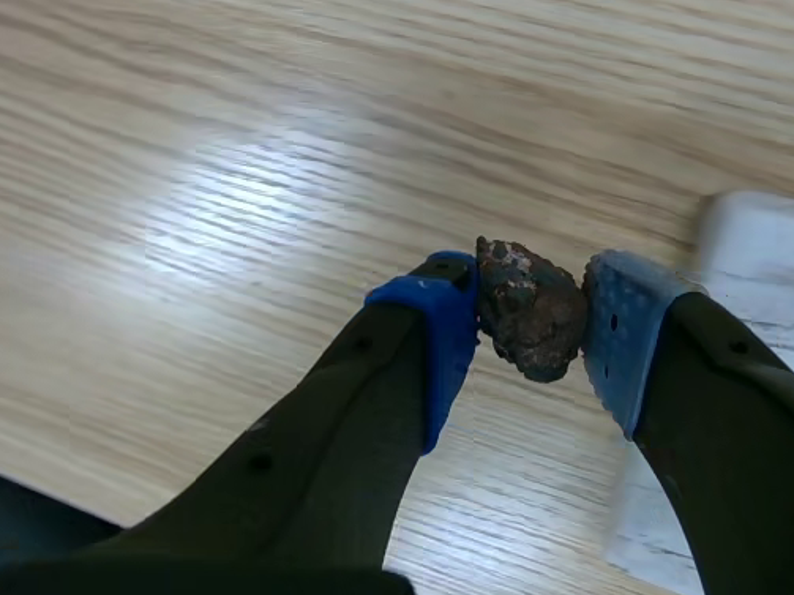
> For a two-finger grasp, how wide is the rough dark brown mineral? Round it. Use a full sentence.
Side to side, the width of the rough dark brown mineral is about 1 inch.
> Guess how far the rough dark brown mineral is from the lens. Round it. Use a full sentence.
The distance between the camera and the rough dark brown mineral comes out to 5 inches.
